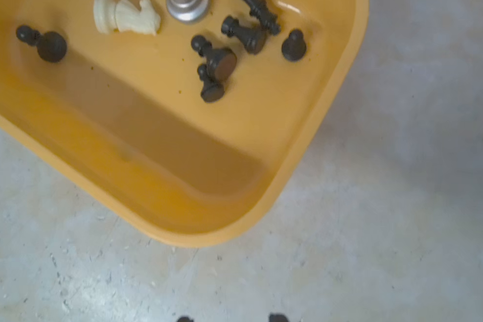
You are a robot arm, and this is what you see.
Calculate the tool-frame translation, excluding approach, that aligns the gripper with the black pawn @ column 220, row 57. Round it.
Left 1 centimetre and up 4 centimetres.
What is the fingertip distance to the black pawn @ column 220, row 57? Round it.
Roughly 14 centimetres.
